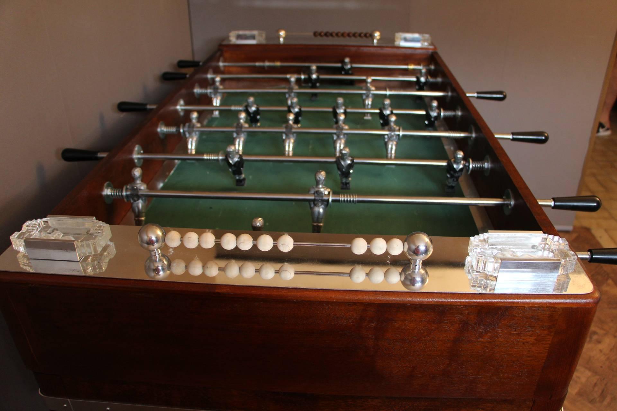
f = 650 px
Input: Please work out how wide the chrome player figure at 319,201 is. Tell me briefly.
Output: Around 3.6 cm across.
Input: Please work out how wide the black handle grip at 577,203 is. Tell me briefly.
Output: Around 2.6 cm across.
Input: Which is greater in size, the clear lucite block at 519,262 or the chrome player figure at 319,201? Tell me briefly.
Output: The clear lucite block is bigger in reality.
